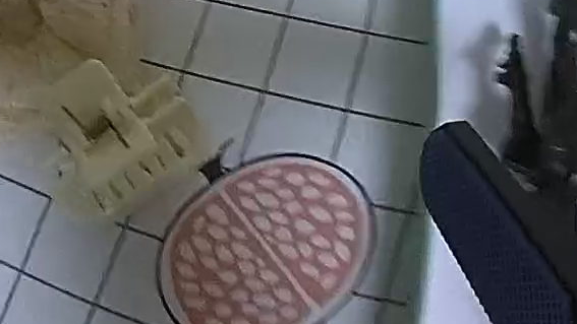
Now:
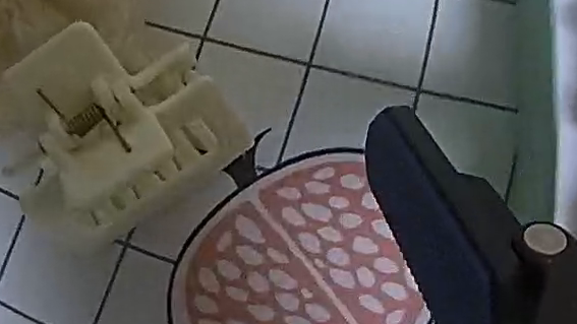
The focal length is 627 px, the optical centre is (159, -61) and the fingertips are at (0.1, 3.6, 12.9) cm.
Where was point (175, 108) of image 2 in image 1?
[159, 121]
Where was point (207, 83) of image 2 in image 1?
[182, 103]
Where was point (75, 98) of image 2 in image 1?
[91, 113]
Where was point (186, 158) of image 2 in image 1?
[169, 160]
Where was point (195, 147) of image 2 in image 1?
[176, 151]
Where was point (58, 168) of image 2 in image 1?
[75, 165]
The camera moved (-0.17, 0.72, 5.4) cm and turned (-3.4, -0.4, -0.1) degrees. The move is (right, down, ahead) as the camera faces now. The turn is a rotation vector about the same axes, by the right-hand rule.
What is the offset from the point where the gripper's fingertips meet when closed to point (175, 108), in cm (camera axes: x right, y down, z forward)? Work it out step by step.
Match in image 1: (159, 121)
Lens distortion: too large to triangulate
Depth ≈ 12.5 cm
Right of the camera = (x − centre x) × depth ÷ focal length = (175 − 159) × 12.5 ÷ 627 = 0.3 cm
Down from the camera = (y − centre y) × depth ÷ focal length = (108 − (-61)) × 12.5 ÷ 627 = 3.4 cm
From the fingertips = (right, down, depth) − fingertips = (0.3, 3.4, 12.5) − (0.1, 3.6, 12.9) = (0.2, -0.2, -0.4) cm
Between the fingers? yes
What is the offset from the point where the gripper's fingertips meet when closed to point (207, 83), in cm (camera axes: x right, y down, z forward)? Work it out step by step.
Match in image 1: (182, 103)
Lens distortion: small
With the camera's turn undone = (182, 103) rotated by (3.4, 0.4, 0.1) degrees = (186, 64)
Disparity in x = 186 − 207 = -21 px
Pixels from centre = 186 − 159 = 27 px
Depth = (focal length × move right − pixels from centre × move ahead) ÷ disparity = (627 × (-0.17) − 27 × 5.4) ÷ (-21) = (-106.59 − 145.8) ÷ (-21) = -252.39 ÷ (-21) = 12.0 cm
Right of the camera = (x − centre x) × depth ÷ focal length = (207 − 159) × 12.0 ÷ 627 = 0.9 cm
Down from the camera = (y − centre y) × depth ÷ focal length = (83 − (-61)) × 12.0 ÷ 627 = 2.8 cm
From the fingertips = (right, down, depth) − fingertips = (0.9, 2.8, 12.0) − (0.1, 3.6, 12.9) = (0.8, -0.8, -0.9) cm
Between the fingers? maybe
